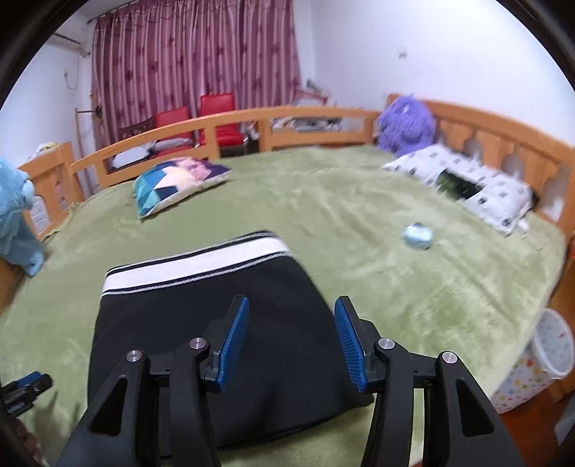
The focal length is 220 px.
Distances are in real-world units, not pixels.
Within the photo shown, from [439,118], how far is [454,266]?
101.7cm

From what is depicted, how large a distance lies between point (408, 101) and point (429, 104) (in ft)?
0.437

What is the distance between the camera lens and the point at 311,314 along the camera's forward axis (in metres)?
0.229

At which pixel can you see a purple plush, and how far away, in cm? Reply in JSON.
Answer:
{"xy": [406, 122], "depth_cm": 92.3}

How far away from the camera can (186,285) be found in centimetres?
24.7

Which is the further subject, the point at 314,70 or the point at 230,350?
the point at 314,70

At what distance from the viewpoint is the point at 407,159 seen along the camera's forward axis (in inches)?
33.86

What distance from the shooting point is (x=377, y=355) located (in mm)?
71

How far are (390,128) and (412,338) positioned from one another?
1180 millimetres

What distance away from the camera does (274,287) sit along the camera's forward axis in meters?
0.249

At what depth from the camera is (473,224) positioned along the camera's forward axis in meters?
0.481

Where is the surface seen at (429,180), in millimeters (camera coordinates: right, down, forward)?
(548, -256, 735)

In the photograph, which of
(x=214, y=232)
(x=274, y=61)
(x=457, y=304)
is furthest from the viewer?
(x=274, y=61)

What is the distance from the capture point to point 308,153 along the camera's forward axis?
104.1cm

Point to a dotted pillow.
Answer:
(502, 200)

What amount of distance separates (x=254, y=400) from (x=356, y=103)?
2025 millimetres

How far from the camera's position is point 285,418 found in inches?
5.40

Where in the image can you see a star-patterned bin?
(539, 363)

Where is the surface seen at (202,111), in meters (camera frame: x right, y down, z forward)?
(-0.857, -1.287, 1.735)

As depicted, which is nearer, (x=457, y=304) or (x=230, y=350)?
(x=230, y=350)
